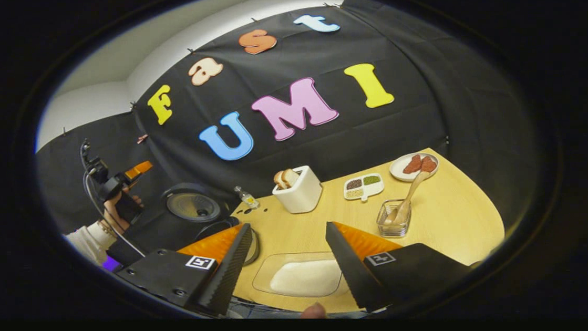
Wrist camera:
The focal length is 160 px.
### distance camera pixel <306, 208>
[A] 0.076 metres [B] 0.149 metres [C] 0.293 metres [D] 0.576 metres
[D] 0.576 metres

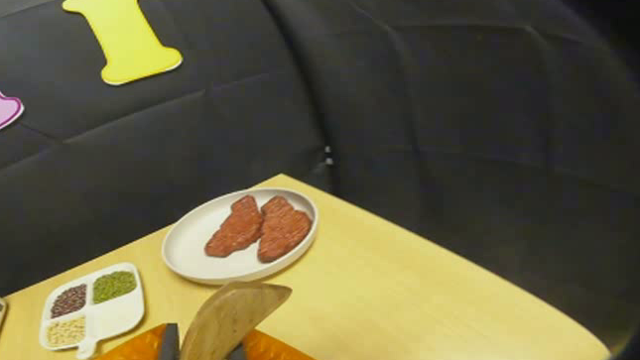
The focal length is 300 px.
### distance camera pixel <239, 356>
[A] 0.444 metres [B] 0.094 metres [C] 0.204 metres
[B] 0.094 metres

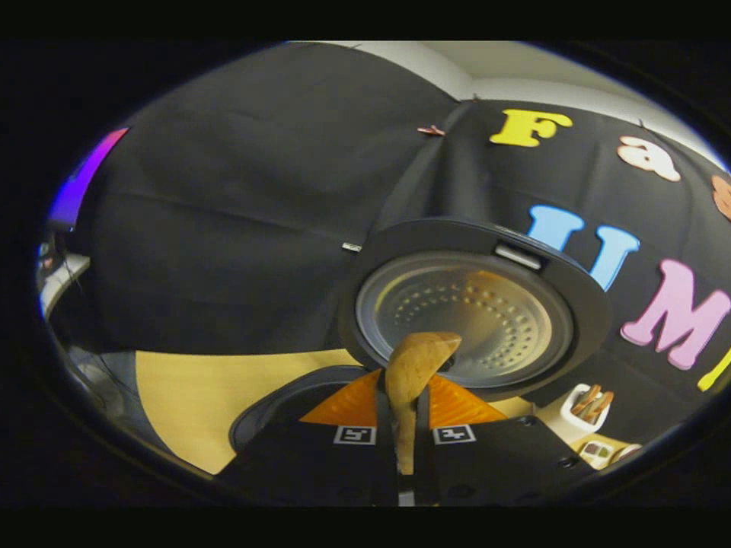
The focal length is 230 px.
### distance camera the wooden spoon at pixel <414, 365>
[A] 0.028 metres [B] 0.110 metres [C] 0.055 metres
[B] 0.110 metres

